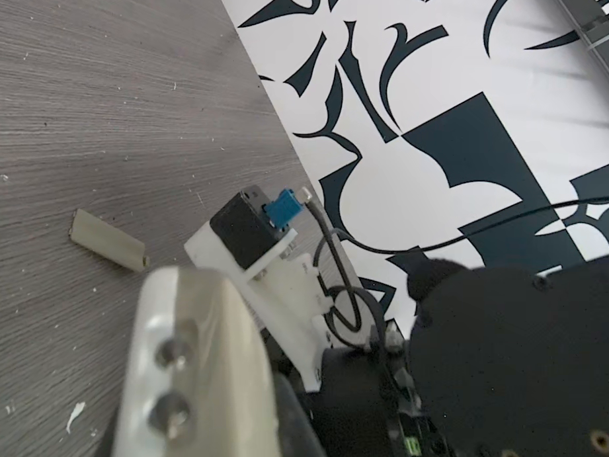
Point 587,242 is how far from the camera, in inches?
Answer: 29.8
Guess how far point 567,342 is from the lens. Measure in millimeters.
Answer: 157
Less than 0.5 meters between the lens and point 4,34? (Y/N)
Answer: Y
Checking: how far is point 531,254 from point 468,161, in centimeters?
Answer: 15.3
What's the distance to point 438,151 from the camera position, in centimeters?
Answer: 78.3
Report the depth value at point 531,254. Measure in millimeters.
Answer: 778
